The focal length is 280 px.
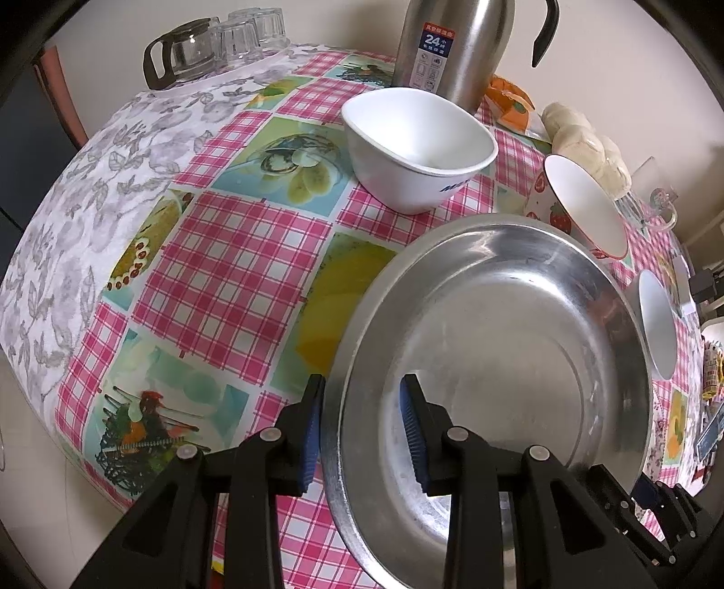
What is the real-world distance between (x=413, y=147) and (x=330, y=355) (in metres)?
0.201

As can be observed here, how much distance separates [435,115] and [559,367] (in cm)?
22.2

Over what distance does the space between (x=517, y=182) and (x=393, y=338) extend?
238 millimetres

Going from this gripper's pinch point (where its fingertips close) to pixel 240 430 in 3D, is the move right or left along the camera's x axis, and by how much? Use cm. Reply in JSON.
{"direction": "left", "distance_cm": 7.1}

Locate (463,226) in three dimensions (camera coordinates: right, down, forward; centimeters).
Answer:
(5.4, -4.5, 13.5)

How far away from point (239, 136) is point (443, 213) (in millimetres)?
214

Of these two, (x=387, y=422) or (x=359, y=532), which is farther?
(x=387, y=422)

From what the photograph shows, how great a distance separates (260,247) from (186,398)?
114mm

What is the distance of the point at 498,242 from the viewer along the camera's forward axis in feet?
0.480

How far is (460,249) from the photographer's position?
0.142 metres

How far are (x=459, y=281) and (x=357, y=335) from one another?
0.073m

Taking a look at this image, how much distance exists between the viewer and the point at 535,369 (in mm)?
149

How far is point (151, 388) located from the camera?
14.2 cm

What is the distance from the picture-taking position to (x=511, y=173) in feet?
0.797

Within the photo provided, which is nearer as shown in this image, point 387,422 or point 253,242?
point 387,422

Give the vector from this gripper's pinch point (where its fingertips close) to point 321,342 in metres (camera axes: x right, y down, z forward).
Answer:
(-0.024, -0.016, 0.036)

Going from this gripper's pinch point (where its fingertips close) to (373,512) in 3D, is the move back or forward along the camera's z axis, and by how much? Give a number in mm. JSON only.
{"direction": "back", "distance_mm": 30}

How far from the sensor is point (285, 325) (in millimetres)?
167

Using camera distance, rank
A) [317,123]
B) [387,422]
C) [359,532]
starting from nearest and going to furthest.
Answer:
[359,532], [387,422], [317,123]

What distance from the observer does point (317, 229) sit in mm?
192

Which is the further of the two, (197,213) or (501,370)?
(197,213)

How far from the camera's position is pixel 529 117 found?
24.8cm

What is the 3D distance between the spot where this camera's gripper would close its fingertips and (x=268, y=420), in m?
0.064

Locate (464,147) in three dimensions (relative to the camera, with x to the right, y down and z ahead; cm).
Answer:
(8.6, -13.6, 19.1)

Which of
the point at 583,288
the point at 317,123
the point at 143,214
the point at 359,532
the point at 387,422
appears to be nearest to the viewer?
the point at 359,532

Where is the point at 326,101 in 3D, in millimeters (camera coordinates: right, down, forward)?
(-39, -238, 248)

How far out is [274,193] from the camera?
0.199 meters
